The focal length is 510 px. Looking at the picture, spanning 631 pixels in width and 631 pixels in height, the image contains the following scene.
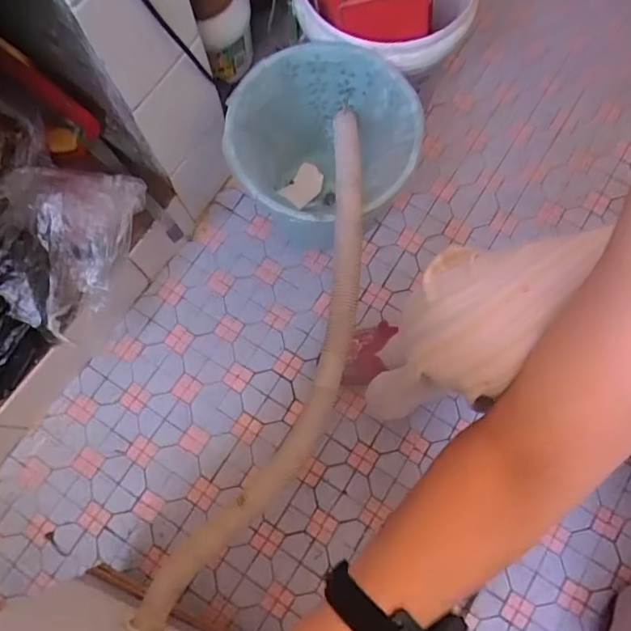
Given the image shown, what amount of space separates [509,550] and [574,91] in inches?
34.57

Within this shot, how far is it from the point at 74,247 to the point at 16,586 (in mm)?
514

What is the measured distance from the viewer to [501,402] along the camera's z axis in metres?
0.329

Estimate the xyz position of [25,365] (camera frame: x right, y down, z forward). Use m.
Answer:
(-0.418, 0.072, 0.737)

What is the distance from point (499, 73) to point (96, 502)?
3.339 ft

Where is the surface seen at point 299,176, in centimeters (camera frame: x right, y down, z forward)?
(-2.7, -23.3, 86.0)

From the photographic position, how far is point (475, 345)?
1.123ft

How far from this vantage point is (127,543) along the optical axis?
2.561 ft

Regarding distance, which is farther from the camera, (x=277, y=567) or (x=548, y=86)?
(x=548, y=86)

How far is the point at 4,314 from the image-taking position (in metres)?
0.658

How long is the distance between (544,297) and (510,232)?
612 millimetres

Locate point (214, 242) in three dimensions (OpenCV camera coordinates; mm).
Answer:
(-172, -125, 873)

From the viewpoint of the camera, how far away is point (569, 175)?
910 mm

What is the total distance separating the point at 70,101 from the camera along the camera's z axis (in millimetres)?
647

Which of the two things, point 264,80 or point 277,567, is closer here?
point 264,80

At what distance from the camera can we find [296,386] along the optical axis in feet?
2.749

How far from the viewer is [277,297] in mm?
870

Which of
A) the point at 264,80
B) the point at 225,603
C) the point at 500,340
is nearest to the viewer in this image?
the point at 500,340

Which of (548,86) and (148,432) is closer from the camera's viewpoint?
(148,432)

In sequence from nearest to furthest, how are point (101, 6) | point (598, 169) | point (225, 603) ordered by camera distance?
point (101, 6) < point (225, 603) < point (598, 169)

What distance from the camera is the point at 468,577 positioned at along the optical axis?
33.8 centimetres

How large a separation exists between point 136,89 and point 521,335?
587 millimetres

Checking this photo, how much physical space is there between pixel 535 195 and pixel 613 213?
0.433 feet
